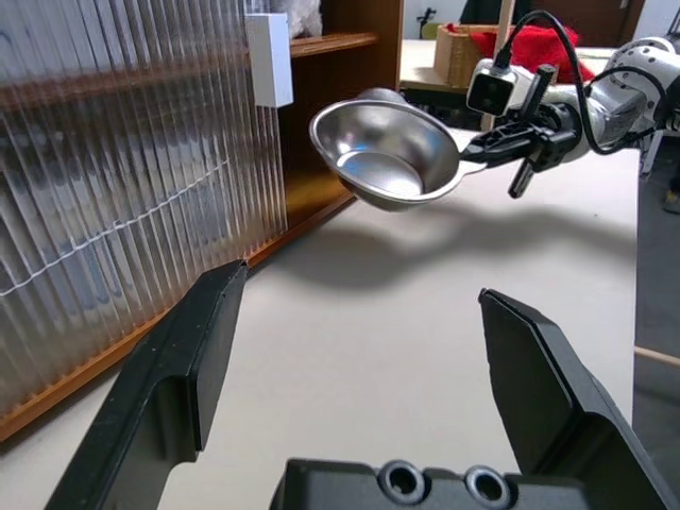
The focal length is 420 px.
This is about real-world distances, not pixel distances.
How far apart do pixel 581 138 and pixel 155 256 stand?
364mm

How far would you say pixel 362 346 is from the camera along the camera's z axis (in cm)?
26.8

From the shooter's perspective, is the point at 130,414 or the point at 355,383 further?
the point at 355,383

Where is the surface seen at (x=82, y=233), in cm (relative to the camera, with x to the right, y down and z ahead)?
(-13.5, -1.2, 21.7)

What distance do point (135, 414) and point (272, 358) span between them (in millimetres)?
205

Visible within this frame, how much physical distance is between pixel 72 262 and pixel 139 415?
0.192m

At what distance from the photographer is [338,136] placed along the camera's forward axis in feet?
1.200

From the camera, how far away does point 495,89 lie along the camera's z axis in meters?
0.396

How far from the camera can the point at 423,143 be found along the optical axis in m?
0.372

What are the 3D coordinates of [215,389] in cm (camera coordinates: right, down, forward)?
(-2.4, 2.6, 8.1)

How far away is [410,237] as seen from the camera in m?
0.389

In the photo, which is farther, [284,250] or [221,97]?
[284,250]

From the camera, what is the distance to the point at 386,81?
442mm

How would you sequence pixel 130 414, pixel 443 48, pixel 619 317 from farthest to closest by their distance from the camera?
1. pixel 443 48
2. pixel 619 317
3. pixel 130 414

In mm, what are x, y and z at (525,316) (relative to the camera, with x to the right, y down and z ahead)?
(39, 13, 89)

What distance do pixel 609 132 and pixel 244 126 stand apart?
0.326 m

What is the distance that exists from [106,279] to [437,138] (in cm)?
27.9

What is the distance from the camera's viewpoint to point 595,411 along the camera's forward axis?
0.068m

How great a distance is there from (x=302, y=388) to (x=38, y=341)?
140mm

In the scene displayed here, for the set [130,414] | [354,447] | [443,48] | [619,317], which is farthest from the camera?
[443,48]

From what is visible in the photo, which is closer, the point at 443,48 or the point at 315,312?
the point at 315,312

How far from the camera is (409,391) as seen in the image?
0.235 meters

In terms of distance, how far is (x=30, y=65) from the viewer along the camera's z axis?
0.181 metres
